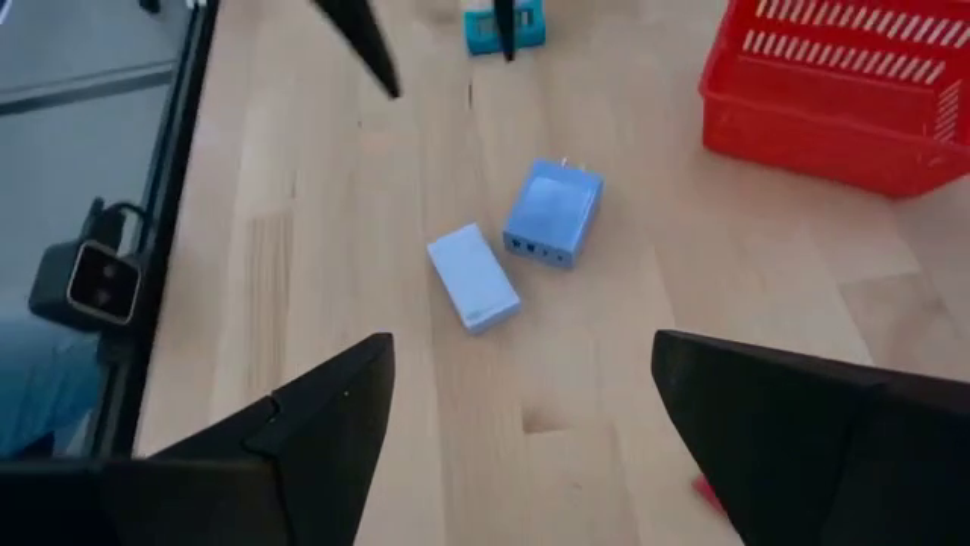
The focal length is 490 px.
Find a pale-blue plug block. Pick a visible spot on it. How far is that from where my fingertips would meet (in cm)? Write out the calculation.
Where the fingertips would meet: pixel (530, 354), depth ≈ 10.9 cm
Pale-blue plug block: pixel (479, 288), depth ≈ 29.1 cm
Ahead = object depth - fingertip depth = 29.1 - 10.9 = 18.2 cm
Right of the fingertips ≈ -1.3 cm
Down from the fingertips ≈ -0.8 cm
Total distance = sqrt(ahead^2 + right^2 + down^2) = sqrt(18.2^2 + (-1.3)^2 + (-0.8)^2) = 18.3 cm
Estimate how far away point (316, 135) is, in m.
0.38
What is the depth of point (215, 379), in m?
0.31
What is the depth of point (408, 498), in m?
0.26
